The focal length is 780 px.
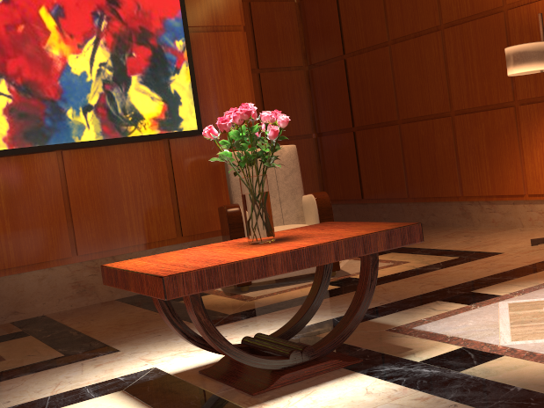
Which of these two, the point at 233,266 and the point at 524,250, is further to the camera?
the point at 524,250

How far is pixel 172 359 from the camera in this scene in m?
3.76

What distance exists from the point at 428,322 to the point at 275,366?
3.25 ft

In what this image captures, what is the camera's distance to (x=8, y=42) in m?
5.40

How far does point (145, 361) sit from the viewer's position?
12.5 ft

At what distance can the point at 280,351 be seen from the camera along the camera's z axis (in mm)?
3190

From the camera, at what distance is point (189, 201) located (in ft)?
19.9

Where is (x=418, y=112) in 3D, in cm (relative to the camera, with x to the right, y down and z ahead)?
(144, -89, 753)

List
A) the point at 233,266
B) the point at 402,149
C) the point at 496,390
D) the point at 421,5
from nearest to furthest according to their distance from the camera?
the point at 496,390 → the point at 233,266 → the point at 421,5 → the point at 402,149

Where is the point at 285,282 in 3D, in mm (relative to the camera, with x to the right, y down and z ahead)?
(95, 555, 5506)

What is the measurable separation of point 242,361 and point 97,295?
2.98 metres

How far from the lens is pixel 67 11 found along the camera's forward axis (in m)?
5.59

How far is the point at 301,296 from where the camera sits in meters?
4.89

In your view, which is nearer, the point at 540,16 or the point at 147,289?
the point at 147,289

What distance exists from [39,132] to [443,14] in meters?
3.73

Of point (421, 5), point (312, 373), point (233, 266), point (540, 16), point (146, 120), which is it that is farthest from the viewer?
point (421, 5)

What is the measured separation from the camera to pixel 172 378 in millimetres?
3417

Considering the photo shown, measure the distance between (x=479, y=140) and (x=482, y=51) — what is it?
30.9 inches

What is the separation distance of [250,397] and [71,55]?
11.3ft

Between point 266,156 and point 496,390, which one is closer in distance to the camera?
point 496,390

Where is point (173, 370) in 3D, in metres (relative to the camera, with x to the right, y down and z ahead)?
(-0.44, 0.75, 3.55)

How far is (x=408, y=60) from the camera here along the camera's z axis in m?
7.56

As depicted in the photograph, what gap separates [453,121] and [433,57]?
64 centimetres
